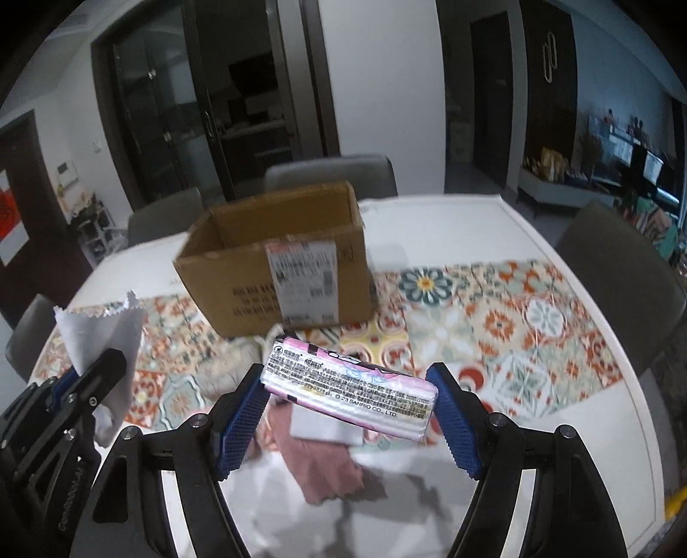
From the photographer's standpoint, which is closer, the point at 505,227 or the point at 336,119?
the point at 505,227

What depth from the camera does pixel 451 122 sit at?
8.808ft

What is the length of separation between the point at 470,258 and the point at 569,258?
0.278 m

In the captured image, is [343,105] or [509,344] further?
[343,105]

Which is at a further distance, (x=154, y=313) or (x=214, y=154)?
(x=214, y=154)

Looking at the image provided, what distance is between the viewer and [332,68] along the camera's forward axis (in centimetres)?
95.0

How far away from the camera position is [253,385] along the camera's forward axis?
0.094 meters

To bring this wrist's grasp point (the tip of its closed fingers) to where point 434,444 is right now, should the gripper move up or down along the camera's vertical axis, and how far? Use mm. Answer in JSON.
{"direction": "down", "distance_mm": 120}

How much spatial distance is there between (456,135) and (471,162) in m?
0.450

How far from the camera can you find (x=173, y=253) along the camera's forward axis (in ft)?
2.024

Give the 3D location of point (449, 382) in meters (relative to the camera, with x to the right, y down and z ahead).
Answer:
(0.041, 0.035, 0.097)

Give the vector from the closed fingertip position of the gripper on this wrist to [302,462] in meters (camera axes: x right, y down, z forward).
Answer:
(-0.046, 0.130, 0.096)

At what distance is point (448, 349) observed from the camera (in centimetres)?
31.9

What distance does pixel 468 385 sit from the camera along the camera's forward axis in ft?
0.912

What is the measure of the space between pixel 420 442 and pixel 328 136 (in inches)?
55.66

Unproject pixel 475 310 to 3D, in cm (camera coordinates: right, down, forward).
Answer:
(18.7, 2.2, 35.7)

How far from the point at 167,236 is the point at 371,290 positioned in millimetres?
736

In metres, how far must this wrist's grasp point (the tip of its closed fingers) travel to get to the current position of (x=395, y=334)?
0.228

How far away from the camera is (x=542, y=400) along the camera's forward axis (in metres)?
0.240

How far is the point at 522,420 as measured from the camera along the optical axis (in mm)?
231

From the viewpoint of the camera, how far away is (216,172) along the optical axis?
1493 mm

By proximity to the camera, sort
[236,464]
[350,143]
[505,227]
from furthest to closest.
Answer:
[350,143] > [505,227] > [236,464]

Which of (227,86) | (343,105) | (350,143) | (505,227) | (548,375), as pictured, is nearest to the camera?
(548,375)

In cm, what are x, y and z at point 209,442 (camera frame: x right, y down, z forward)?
(-4.3, 4.6, 6.5)

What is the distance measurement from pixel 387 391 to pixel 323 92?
1435 mm

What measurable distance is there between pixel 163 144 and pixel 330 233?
1.808m

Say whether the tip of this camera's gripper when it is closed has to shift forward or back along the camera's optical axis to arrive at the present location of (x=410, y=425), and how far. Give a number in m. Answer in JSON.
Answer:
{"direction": "back", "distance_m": 0.039}
